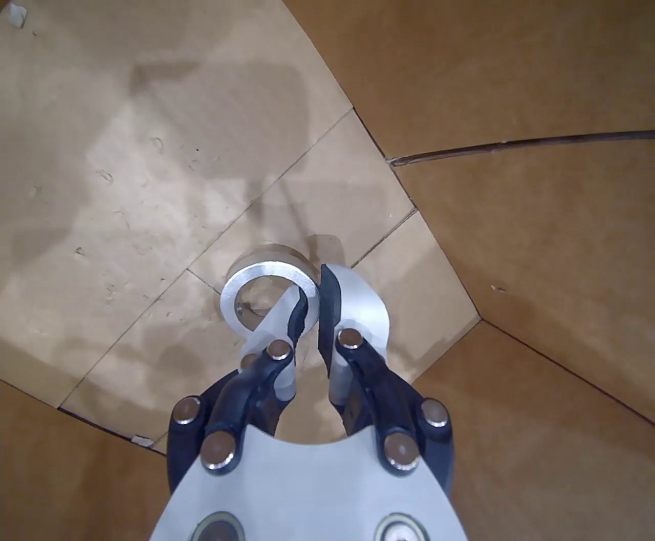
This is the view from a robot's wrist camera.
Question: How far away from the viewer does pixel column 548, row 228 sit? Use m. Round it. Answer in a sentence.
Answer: Seen from the camera, pixel column 548, row 228 lies at a depth of 0.08 m.

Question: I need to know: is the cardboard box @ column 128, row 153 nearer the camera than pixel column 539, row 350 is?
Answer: Yes

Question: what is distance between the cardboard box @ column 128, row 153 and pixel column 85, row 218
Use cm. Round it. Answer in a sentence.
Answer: Measured point to point, the cardboard box @ column 128, row 153 and pixel column 85, row 218 are 3 cm apart.

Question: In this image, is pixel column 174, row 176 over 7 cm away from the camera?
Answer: Yes

